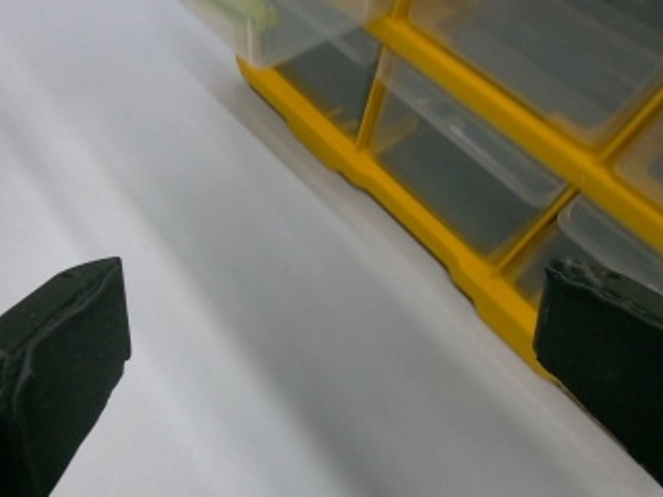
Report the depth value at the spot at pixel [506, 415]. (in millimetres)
256
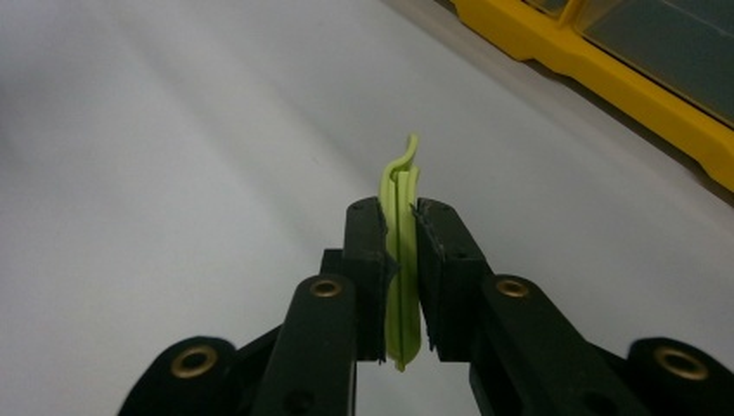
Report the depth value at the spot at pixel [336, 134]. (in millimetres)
203
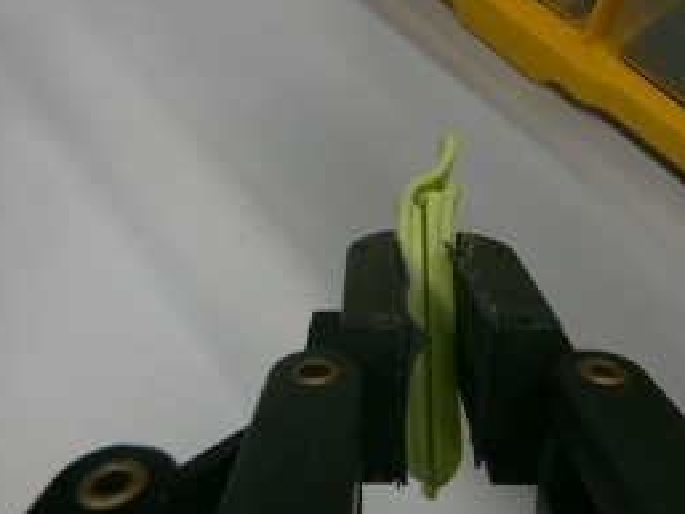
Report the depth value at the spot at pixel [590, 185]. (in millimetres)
223
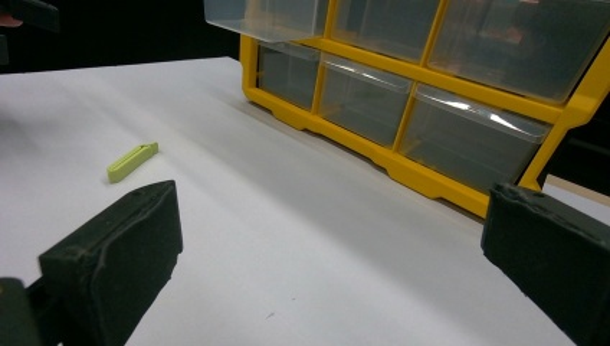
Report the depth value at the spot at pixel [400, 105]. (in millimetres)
329
